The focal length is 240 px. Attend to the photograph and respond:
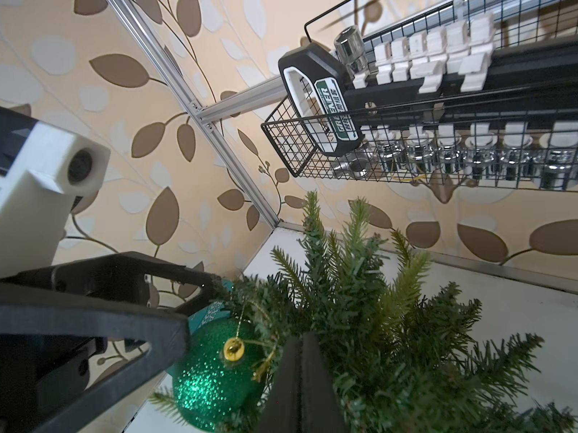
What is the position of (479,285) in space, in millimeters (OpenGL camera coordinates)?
(349, -119, -440)

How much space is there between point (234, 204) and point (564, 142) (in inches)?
31.22

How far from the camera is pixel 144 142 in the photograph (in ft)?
2.122

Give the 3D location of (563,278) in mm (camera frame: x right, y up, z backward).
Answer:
(457, -96, -394)

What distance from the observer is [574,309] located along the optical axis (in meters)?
0.356

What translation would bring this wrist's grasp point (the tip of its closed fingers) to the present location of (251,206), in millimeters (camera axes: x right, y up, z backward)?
(-139, 84, -810)

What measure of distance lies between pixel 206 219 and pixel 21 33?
1.737ft

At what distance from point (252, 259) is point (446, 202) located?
61.1 cm

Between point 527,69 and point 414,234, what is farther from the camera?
point 414,234

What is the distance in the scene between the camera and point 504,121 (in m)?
0.157

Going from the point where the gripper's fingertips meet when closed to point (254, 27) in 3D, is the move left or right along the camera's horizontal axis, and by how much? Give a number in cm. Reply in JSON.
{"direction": "left", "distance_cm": 6.2}

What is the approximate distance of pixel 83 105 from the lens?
55.6 cm

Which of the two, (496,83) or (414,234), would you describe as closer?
(496,83)

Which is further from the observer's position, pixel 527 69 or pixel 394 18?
pixel 394 18

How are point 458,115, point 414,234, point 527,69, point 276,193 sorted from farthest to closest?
point 276,193
point 414,234
point 458,115
point 527,69

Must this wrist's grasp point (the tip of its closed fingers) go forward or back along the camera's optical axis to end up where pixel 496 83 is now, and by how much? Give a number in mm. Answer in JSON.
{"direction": "forward", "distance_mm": 51}

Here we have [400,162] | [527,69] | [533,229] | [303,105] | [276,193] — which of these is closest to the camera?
[527,69]

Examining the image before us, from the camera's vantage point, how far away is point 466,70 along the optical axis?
0.501 ft

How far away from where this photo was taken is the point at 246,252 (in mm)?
919

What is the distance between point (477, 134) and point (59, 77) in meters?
0.753

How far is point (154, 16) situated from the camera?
1.816ft

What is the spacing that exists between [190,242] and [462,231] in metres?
0.709

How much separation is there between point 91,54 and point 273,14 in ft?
1.496

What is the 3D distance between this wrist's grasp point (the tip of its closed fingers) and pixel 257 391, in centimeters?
6.4

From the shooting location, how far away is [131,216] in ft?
2.124

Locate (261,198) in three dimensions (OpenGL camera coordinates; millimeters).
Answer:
(-99, 62, -881)

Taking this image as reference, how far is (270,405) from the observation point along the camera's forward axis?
6.5cm
